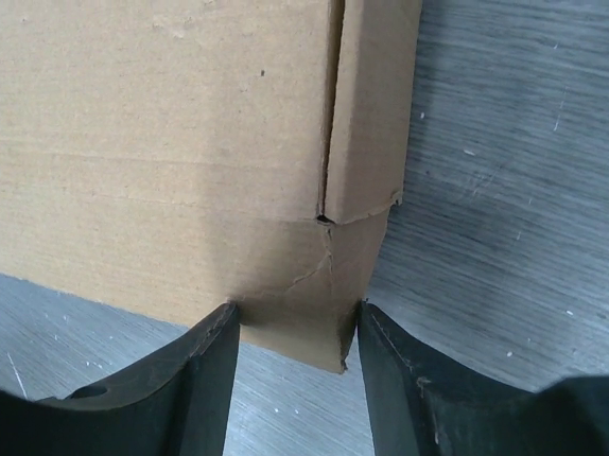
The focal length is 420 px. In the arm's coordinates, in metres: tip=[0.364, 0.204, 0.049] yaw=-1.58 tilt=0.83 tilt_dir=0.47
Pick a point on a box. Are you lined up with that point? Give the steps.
Box: pixel (177, 156)
Where the gripper would land if lowered straight down: (294, 309)
Error right in the picture ≈ -0.030 m
Error up in the picture ≈ 0.053 m
Picture right, in the arm's axes = (cos(yaw), sin(yaw)) = (cos(-1.58), sin(-1.58)) = (-0.009, -1.000)
Picture up, in the arm's axes = (-sin(yaw), cos(yaw)) = (1.000, -0.009)
Move = error right × picture right + error up × picture up = -0.030 × (-0.009, -1.000) + 0.053 × (1.000, -0.009) = (0.053, 0.030) m
Target = tip + move = (0.364, 0.204) + (0.053, 0.030) = (0.417, 0.234) m
Length of the move = √(0.053² + 0.030²) = 0.061 m
Lined up (within 0.02 m)? 0.061 ≥ 0.02, so no
